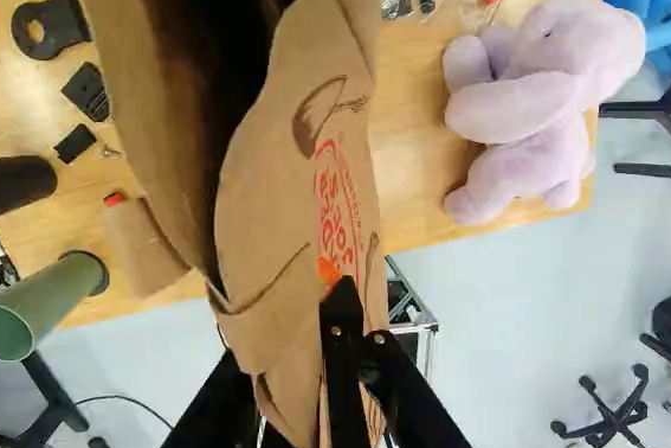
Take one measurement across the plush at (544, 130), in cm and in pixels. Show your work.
True size ≈ 24.7 cm
Opposite edges: (544, 2), (544, 200)
Size in pixels = 200 - 2 = 198 px
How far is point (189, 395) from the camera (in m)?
1.53
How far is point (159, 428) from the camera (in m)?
1.59
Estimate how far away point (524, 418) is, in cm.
173.3
